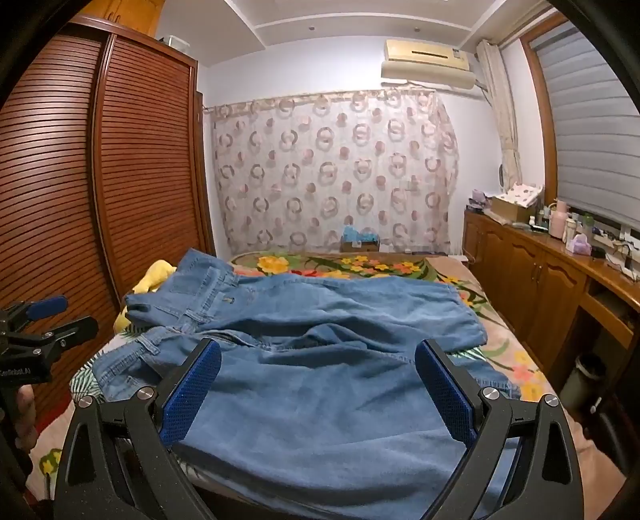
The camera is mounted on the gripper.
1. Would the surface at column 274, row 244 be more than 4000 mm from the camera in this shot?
No.
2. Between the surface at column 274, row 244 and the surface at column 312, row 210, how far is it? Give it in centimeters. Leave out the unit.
45.5
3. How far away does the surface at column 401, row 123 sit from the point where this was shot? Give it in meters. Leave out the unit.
1.616
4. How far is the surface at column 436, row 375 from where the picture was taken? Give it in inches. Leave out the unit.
3.4
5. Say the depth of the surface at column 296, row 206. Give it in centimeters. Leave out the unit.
202.4
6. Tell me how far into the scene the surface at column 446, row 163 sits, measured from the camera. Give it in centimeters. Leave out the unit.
164.6
